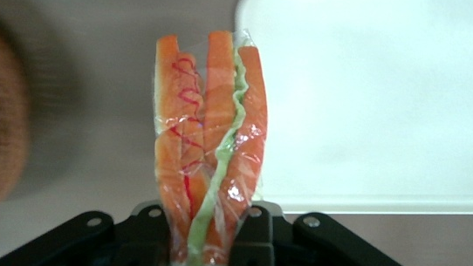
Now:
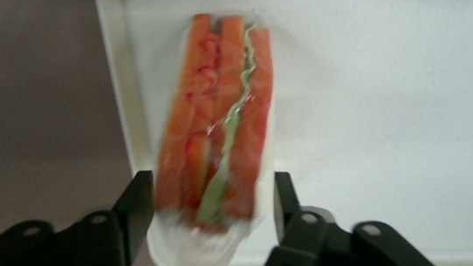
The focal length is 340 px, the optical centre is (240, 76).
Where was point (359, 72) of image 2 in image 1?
[389, 69]
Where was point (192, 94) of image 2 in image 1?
moved
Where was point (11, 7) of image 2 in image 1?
[177, 22]
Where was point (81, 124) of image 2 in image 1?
hidden
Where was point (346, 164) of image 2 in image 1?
[378, 131]
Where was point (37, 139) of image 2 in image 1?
hidden
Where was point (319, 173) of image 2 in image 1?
[360, 137]
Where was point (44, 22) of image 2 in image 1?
[195, 32]
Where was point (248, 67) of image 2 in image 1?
moved
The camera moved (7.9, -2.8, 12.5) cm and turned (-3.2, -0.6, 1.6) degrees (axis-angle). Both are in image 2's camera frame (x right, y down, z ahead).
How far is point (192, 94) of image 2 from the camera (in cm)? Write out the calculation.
Same point in image 1: it moved, so can't triangulate
Estimated depth ≈ 16.0 cm
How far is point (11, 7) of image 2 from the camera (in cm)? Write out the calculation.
Same point in image 1: (177, 22)
Lens distortion: small
Corrected for the turn = (177, 22) rotated by (3.2, 0.6, -1.6) degrees = (178, 4)
Shift in x = 178 − 11 = 167 px
Pixels from centre = 178 − 240 = -62 px
Depth = (focal length × move right − pixels from centre × move ahead) ÷ shift = (340 × 7.9 − (-62) × 12.5) ÷ 167 = (2686 − (-775)) ÷ 167 = 3461 ÷ 167 = 20.7 cm
